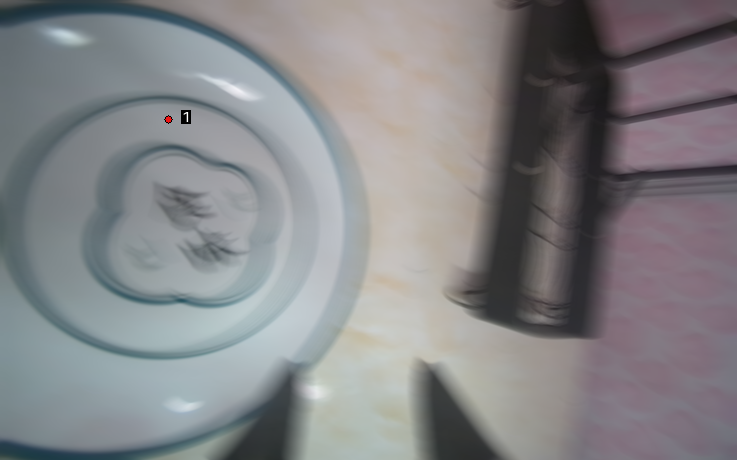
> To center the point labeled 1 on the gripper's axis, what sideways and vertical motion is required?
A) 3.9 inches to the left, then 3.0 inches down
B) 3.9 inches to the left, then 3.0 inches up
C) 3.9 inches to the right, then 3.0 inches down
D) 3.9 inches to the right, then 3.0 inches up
B
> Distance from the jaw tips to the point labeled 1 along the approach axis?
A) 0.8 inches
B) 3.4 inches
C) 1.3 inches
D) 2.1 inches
B
